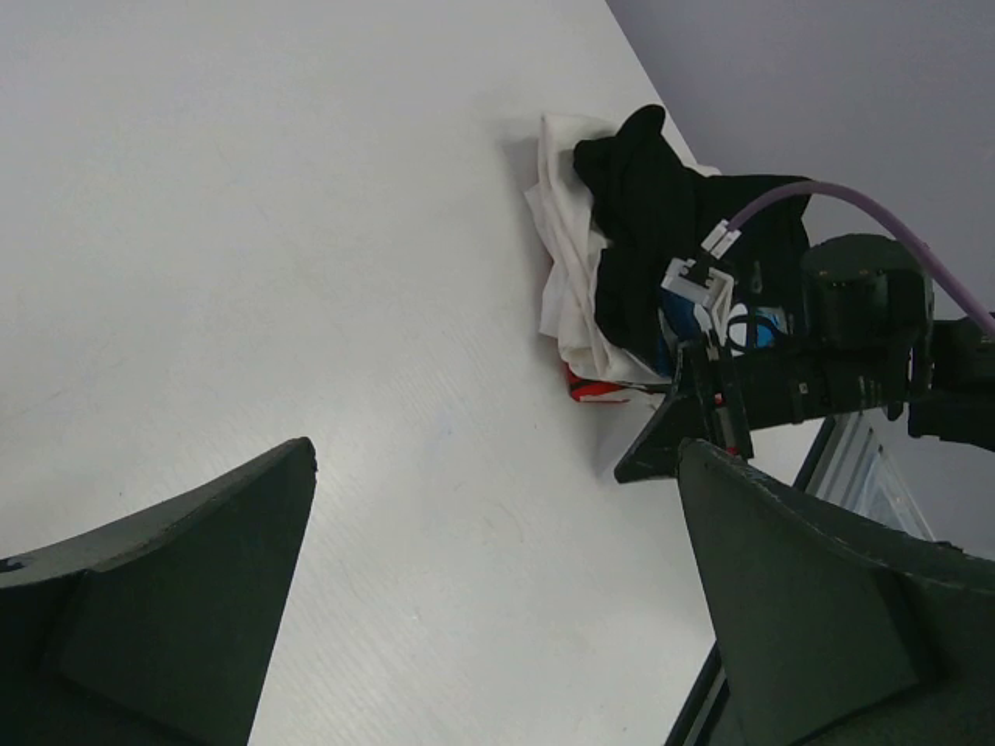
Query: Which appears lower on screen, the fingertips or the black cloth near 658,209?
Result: The fingertips are lower in the photo.
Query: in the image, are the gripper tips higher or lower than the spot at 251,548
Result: In the image, the gripper tips appear higher than the spot at 251,548.
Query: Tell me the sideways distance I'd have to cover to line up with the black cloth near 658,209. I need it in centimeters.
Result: Something like 12.9 centimeters to the right.
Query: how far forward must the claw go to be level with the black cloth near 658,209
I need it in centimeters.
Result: 34.3 centimeters ahead.
